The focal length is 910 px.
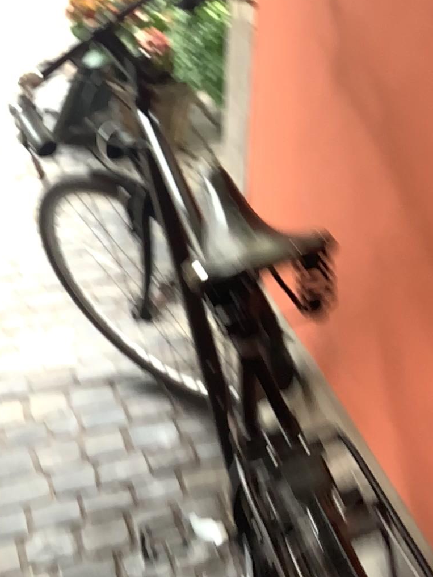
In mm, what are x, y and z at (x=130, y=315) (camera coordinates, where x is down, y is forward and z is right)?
(74, 2567, -235)

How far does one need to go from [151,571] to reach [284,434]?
0.86 metres

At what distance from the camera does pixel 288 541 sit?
3.31 feet

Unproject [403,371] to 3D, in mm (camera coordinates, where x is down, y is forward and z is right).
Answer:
(139, 1530, 312)

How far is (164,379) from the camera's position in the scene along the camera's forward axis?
7.68ft

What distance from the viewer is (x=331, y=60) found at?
1.62 meters

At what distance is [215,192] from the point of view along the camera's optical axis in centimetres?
99

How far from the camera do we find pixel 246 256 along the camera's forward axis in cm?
95

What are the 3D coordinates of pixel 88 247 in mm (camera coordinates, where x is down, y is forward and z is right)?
(-118, 2656, -367)

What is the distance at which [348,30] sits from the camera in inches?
60.2

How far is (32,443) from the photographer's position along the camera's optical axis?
2194 millimetres

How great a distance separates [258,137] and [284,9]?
0.35 meters

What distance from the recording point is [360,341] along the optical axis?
166 cm

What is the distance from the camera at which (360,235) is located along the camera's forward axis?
1594 mm
